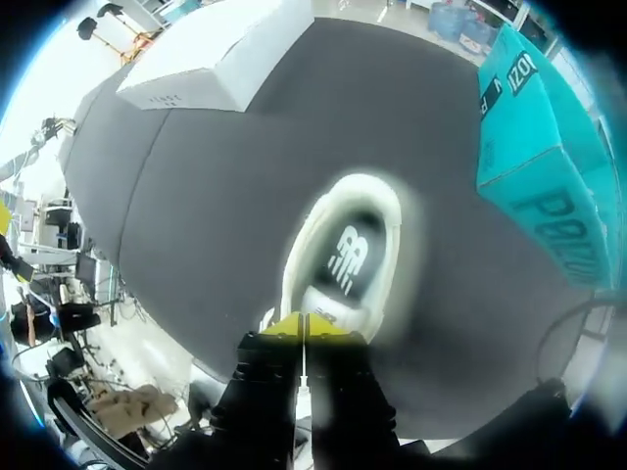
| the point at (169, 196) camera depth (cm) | 28.2 |
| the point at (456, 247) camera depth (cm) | 20.5 |
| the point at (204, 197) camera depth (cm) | 26.7 |
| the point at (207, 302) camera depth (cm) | 26.0 |
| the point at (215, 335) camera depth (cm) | 25.7 |
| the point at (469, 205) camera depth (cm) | 20.2 |
